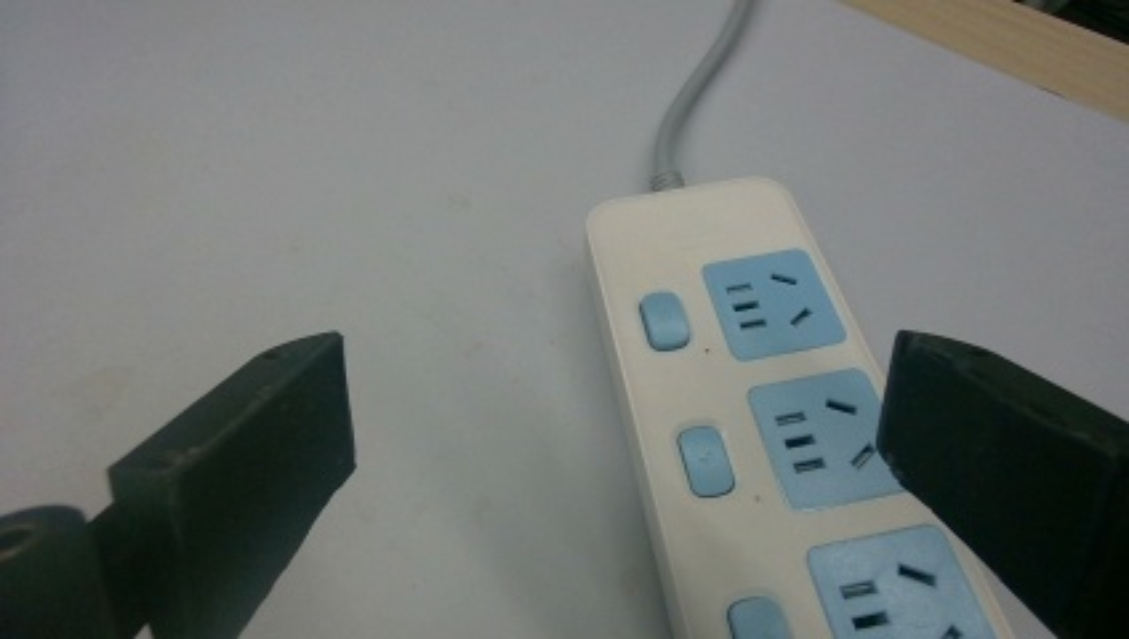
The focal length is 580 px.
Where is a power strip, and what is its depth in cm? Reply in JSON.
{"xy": [805, 552], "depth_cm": 13.6}
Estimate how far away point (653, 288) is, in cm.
17.7
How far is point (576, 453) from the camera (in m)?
0.18
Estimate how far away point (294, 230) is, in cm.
23.5
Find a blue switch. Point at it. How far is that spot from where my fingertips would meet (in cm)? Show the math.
Where the fingertips would meet: at (609, 352), depth ~ 11.2 cm
Blue switch: at (661, 307), depth ~ 17.1 cm
Ahead = object depth - fingertip depth = 17.1 - 11.2 = 5.9 cm
Right of the fingertips ~ 2.0 cm
Down from the fingertips ~ -1.0 cm
Total distance = sqrt(ahead**2 + right**2 + down**2) = sqrt(5.9**2 + 2.0**2 + (-1.0)**2) = 6.3 cm
